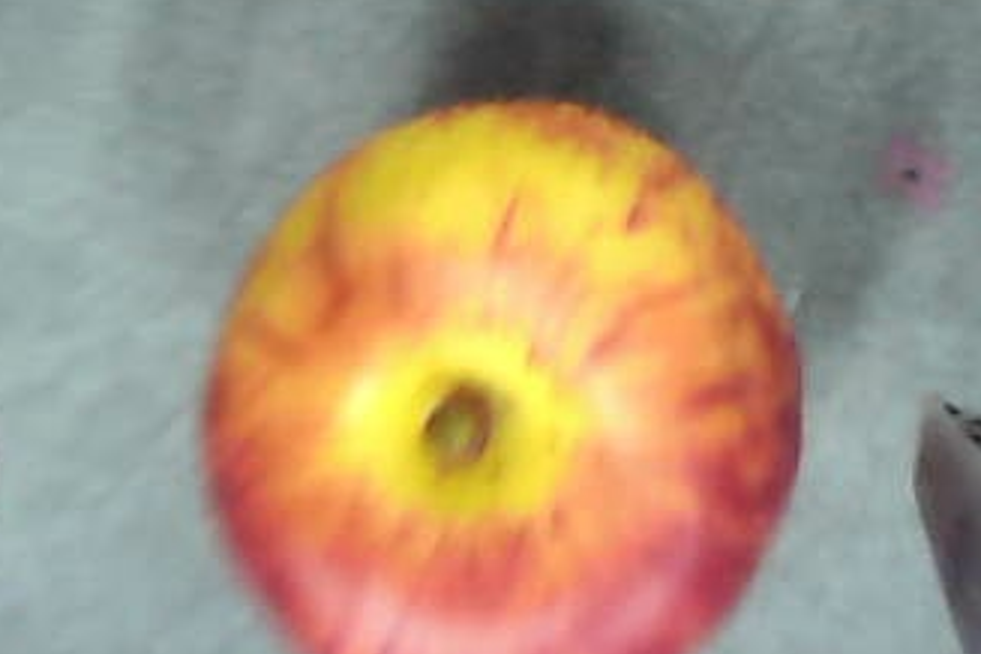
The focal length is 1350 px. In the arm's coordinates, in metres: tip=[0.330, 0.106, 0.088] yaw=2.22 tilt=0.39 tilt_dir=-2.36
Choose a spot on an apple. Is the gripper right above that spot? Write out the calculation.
Apple: pixel (505, 415)
Where the gripper would land: (487, 409)
Error right in the image ≈ 0.002 m
Error up in the image ≈ 0.000 m
Image right, in the arm's axes = (cos(yaw), sin(yaw)) = (cos(2.22), sin(2.22)) = (-0.605, 0.797)
Image up, in the arm's axes = (-sin(yaw), cos(yaw)) = (-0.797, -0.605)
Move = error right · image right + error up · image up = 0.002 · (-0.605, 0.797) + 0.000 · (-0.797, -0.605) = (-0.001, 0.002) m
Goal = tip + move = (0.330, 0.106) + (-0.001, 0.002) = (0.329, 0.108) m
Distance to move = √((-0.001)² + 0.002²) = 0.002 m
Lined up (within 0.02 m)? 0.002 < 0.02, so yes
